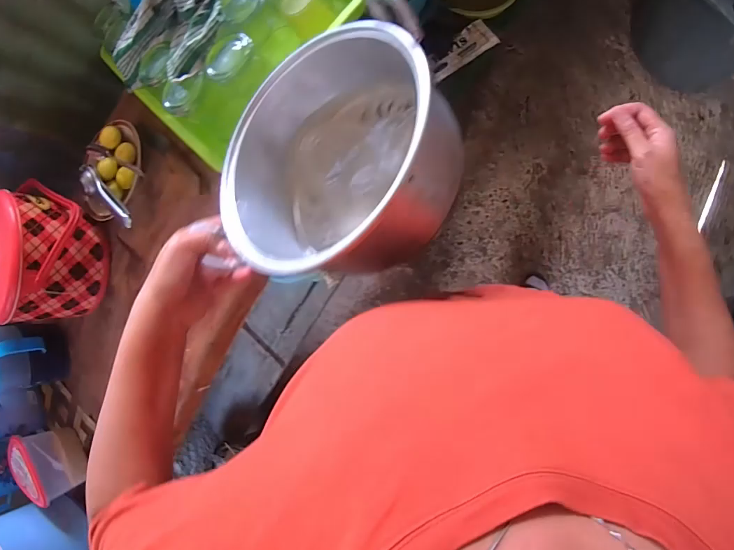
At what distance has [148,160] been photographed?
0.685 m

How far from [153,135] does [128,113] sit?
0.107 meters

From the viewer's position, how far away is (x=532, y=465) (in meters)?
0.176

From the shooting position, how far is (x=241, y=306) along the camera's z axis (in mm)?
661

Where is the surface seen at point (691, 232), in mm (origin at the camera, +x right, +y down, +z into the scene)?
(287, -34, 303)

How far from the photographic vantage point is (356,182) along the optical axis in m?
0.443

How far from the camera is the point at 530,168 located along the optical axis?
1.301m

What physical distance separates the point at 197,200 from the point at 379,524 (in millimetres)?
589

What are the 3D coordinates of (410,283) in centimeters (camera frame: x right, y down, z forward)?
(14.4, 2.7, 141.8)

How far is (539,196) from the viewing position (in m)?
1.291

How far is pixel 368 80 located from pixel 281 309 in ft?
3.117

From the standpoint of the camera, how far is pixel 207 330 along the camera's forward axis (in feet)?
2.141

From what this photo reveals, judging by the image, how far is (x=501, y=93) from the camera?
1313mm

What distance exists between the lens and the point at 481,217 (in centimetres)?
135.5

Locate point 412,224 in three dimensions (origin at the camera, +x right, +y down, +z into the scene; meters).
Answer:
(0.036, -0.040, 0.338)

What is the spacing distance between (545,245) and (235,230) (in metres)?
1.127
